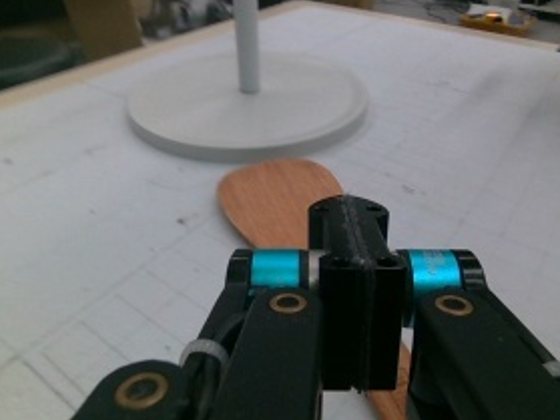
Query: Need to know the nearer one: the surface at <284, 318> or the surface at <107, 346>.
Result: The surface at <284, 318>
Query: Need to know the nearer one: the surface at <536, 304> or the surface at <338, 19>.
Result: The surface at <536, 304>
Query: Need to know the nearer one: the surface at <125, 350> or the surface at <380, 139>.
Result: The surface at <125, 350>
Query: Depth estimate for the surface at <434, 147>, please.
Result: 32.9 centimetres
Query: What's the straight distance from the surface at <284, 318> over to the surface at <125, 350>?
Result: 15.1 centimetres
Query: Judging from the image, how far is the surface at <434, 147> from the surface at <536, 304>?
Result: 15.5 centimetres
